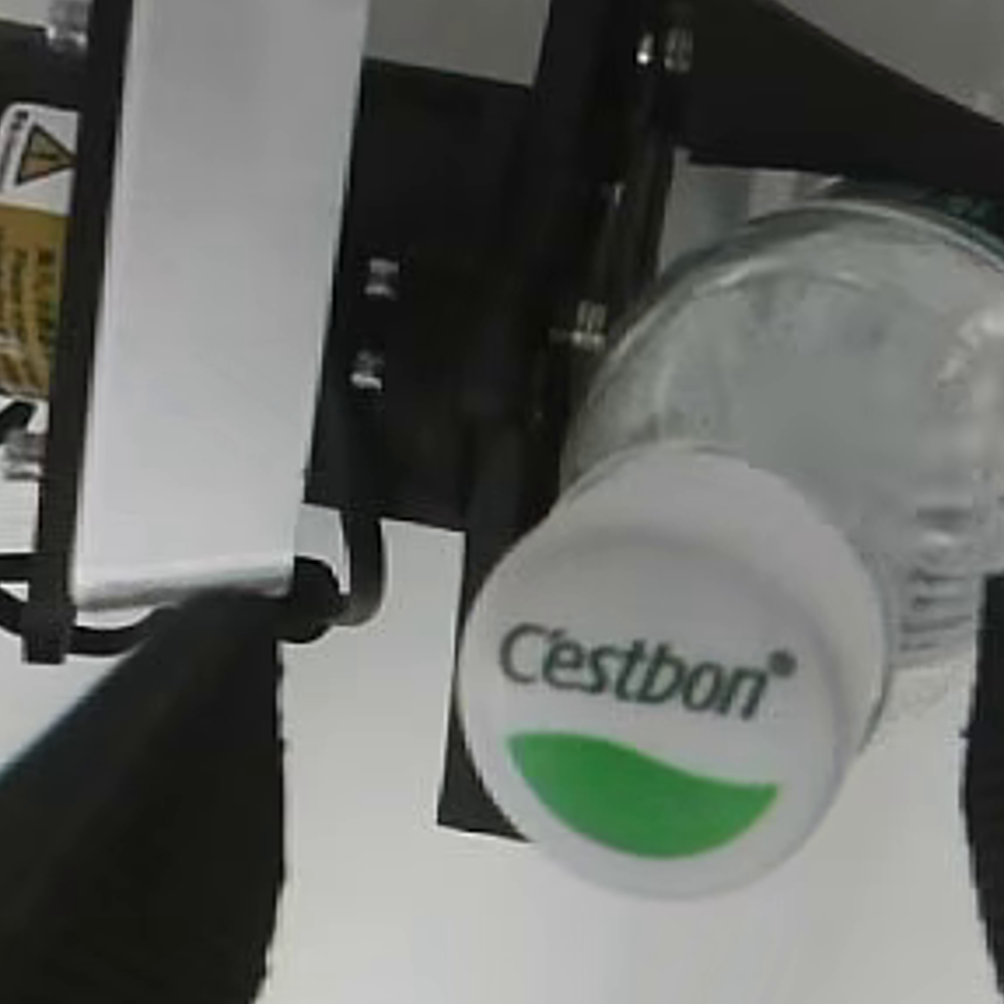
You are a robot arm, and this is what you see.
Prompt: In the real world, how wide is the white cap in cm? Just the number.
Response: 3.0

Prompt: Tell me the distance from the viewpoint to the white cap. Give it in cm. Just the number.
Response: 11.5

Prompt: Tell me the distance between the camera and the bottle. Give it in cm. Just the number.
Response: 16.6

